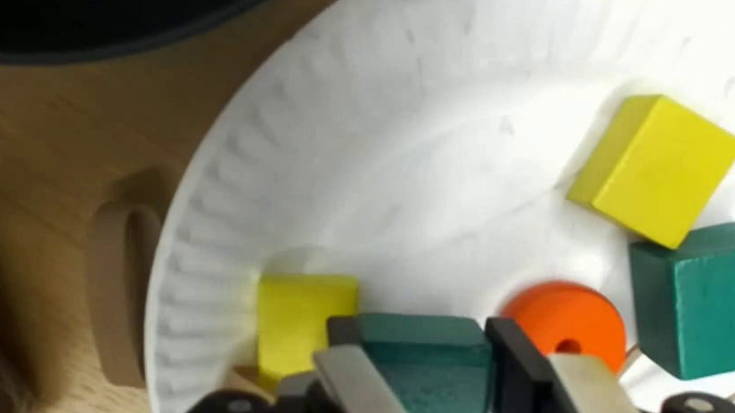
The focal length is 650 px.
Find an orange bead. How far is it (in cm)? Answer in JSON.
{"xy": [560, 311], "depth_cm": 18.1}
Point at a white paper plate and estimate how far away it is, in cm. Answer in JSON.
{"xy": [410, 174], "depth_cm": 18.1}
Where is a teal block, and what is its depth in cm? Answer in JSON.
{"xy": [431, 408], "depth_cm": 15.5}
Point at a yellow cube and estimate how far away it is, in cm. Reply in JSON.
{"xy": [302, 317], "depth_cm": 17.7}
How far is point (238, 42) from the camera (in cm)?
17.5
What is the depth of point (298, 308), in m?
0.18
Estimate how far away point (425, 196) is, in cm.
18.3
